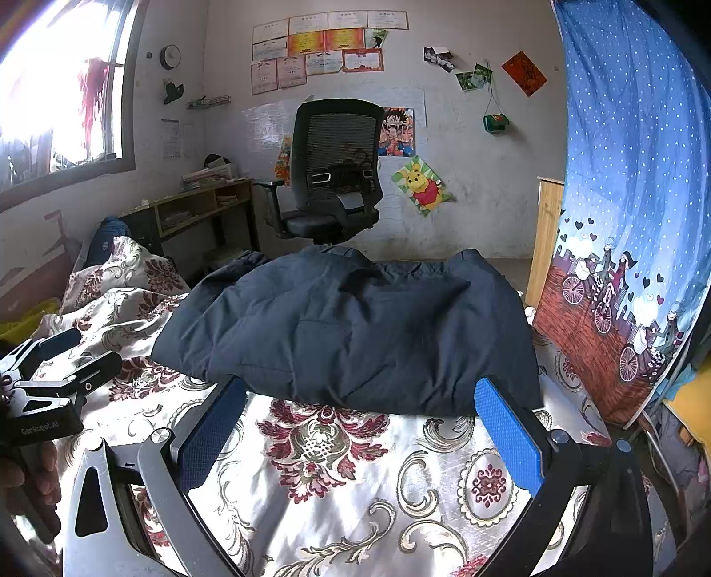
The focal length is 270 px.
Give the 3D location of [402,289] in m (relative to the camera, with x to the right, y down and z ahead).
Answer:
(0.058, -0.017, 0.373)

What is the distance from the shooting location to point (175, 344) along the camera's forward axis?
1.052ft

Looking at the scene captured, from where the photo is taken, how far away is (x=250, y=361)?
0.291m

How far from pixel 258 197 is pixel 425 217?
1.271m

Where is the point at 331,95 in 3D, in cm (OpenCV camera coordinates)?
(-20.0, -144.7, 152.1)

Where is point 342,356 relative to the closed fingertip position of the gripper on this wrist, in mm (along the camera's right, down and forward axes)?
(-20, 23, 161)

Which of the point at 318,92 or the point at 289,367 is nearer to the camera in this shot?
the point at 289,367

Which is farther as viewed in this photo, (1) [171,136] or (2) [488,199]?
(2) [488,199]

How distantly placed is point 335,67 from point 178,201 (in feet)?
4.656

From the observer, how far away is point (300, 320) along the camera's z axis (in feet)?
1.072

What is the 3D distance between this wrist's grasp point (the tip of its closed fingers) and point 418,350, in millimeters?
173

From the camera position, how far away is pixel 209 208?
51.69 inches

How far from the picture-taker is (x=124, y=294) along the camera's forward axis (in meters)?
0.523

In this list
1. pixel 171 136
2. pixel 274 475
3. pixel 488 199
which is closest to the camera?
pixel 274 475

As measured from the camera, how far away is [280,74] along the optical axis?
4.702 feet

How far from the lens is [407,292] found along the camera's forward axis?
361 mm

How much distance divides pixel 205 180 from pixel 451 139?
1.729m

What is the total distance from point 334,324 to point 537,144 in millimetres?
2357

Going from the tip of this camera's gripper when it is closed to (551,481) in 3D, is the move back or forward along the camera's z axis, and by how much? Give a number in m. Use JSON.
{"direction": "back", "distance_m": 0.081}

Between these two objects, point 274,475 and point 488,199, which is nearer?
point 274,475

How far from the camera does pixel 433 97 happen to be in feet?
4.908

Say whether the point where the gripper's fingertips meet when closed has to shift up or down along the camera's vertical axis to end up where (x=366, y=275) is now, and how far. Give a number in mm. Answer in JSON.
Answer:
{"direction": "up", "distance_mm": 76}

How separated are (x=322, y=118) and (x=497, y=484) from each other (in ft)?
3.844

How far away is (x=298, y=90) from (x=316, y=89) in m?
0.132

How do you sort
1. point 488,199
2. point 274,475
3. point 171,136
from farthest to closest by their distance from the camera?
1. point 488,199
2. point 171,136
3. point 274,475

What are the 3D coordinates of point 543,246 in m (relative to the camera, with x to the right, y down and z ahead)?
(0.972, -0.290, 1.194)

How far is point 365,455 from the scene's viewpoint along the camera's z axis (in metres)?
0.278
